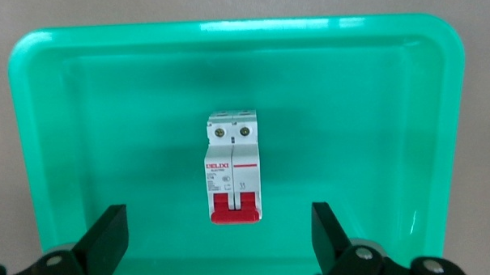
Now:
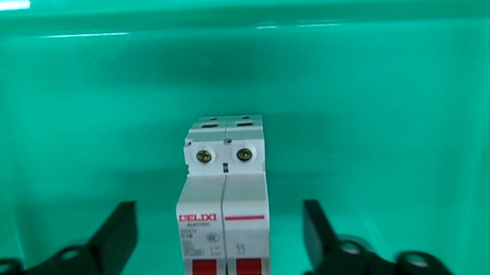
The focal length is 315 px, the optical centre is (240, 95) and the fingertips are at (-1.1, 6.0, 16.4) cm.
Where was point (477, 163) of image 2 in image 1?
[402, 143]
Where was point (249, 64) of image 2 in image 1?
[248, 75]
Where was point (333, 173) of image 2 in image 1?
[305, 149]
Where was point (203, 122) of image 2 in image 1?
[217, 113]
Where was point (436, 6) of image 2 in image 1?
[367, 40]
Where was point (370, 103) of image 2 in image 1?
[329, 101]
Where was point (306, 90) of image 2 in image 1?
[286, 93]
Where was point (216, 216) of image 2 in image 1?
[228, 165]
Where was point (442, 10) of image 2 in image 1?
[372, 42]
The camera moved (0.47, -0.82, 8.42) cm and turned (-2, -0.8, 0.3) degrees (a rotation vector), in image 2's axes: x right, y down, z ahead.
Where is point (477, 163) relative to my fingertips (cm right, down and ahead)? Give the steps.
Match in image 1: (402, 143)
Lens distortion: small
Without the rotation = (402, 143) rotated by (2, 0.8, -0.3) degrees = (407, 131)
Parallax in x = 407 − 477 = -70 px
Pixels from centre = 407 − 240 = 167 px
Depth = (focal length × move right − pixels from centre × move ahead) / parallax = (315 × 0.47 − 167 × 8.42) / (-70) = (148.05 − 1406.14) / (-70) = -1258.09 / (-70) = 18.0 cm
Right of the camera ≈ 13.8 cm
Down from the camera ≈ 4.0 cm
From the fingertips = (right, down, depth) − fingertips = (13.8, 4.0, 18.0) − (-1.1, 6.0, 16.4) = (14.9, -2.0, 1.6) cm
Would closing now pinch that exact spot? no
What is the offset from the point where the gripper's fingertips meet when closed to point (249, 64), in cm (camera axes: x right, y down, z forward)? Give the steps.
Match in image 1: (248, 75)
Lens distortion: small
Without the rotation = (248, 75) rotated by (2, 0.8, -0.3) degrees = (252, 64)
Parallax in x = 252 − 249 = 3 px, too small to triangulate
Depth ≈ 17.0 cm
Right of the camera = (x − centre x) × depth / focal length = (249 − 240) × 17.0 / 315 = 0.5 cm
Down from the camera = (y − centre y) × depth / focal length = (64 − 95) × 17.0 / 315 = -1.7 cm
From the fingertips = (right, down, depth) − fingertips = (0.5, -1.7, 17.0) − (-1.1, 6.0, 16.4) = (1.6, -7.7, 0.6) cm
Would closing now pinch that exact spot? no
